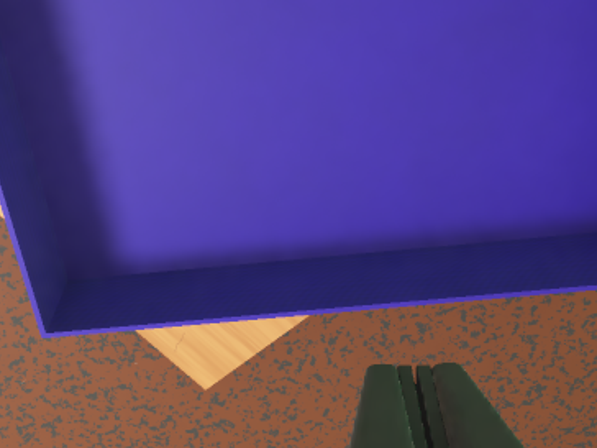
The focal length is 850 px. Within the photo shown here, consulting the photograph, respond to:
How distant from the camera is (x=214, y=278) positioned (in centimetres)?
43.1

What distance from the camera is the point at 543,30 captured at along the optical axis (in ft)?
1.27

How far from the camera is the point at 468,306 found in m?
0.46

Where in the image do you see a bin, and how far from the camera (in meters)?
(315, 84), 0.396 meters

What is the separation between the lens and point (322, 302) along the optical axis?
40.1 cm

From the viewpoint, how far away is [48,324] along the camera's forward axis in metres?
0.41

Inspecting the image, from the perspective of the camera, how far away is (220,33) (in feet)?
1.26

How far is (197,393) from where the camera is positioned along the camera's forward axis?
0.49 meters

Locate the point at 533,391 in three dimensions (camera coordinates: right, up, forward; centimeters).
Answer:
(13.6, -9.7, 48.8)

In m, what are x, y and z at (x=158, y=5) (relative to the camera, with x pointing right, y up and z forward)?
(-0.062, 0.096, 0.379)

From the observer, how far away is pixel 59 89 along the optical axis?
396mm
